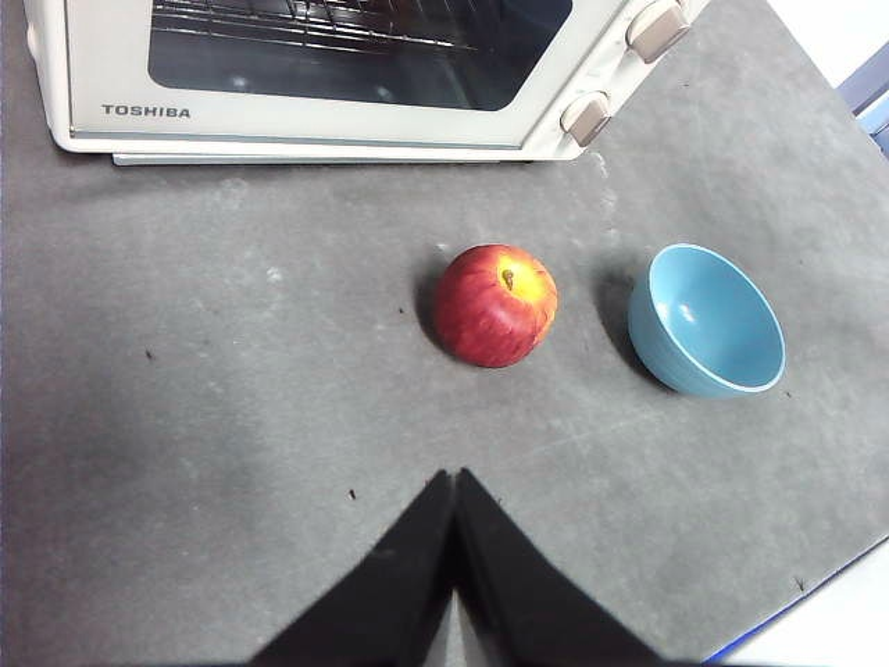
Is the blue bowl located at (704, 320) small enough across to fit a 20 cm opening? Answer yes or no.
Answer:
Yes
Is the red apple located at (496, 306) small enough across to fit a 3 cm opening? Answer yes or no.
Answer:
No
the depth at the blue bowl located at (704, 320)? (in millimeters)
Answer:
513 mm
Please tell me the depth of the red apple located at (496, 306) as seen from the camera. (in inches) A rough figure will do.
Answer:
14 in
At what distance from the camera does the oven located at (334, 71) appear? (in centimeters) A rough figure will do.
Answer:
36 cm
